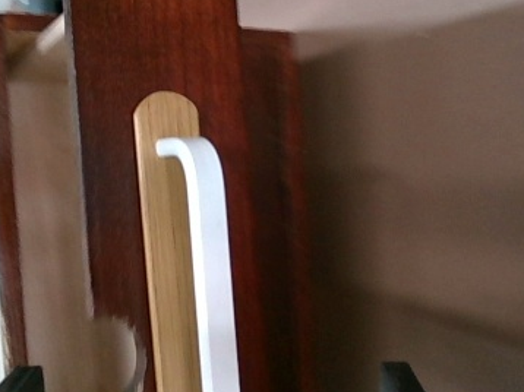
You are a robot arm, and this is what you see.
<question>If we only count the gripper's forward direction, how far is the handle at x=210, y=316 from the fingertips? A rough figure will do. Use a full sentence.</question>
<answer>To be level with the handle at x=210, y=316, the gripper must still advance 5cm.</answer>
